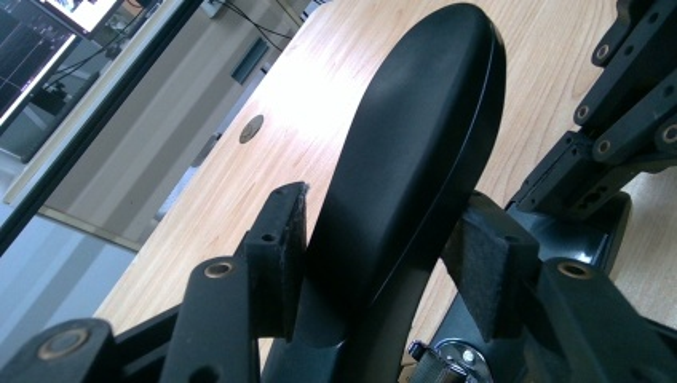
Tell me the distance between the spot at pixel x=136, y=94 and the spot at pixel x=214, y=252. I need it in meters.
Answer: 1.178 meters
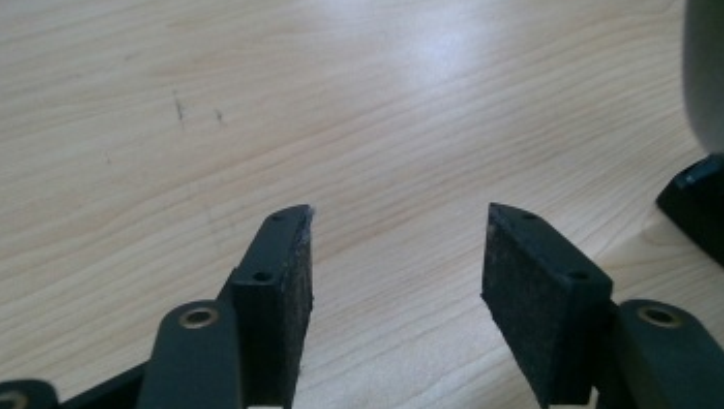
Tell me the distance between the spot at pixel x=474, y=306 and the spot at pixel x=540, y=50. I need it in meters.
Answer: 0.180 meters
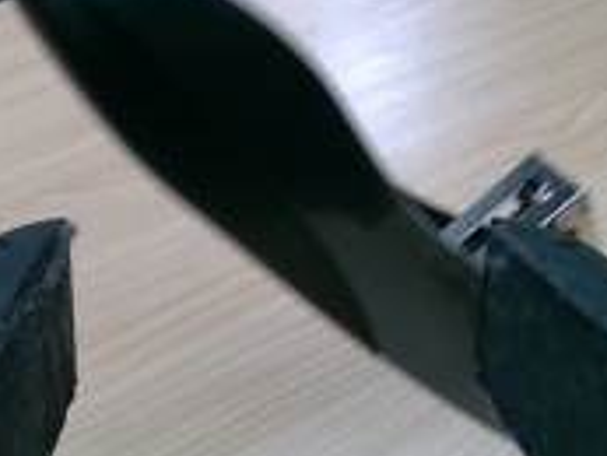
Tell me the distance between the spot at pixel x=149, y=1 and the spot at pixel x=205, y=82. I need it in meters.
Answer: 0.013 meters
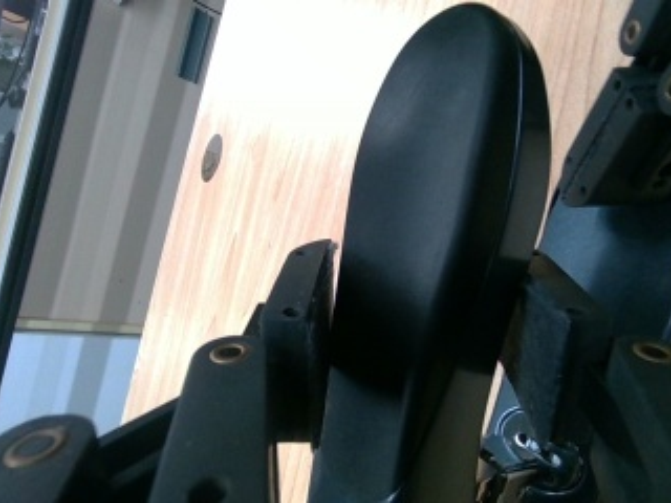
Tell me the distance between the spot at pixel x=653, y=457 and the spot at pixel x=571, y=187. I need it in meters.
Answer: 0.091 meters
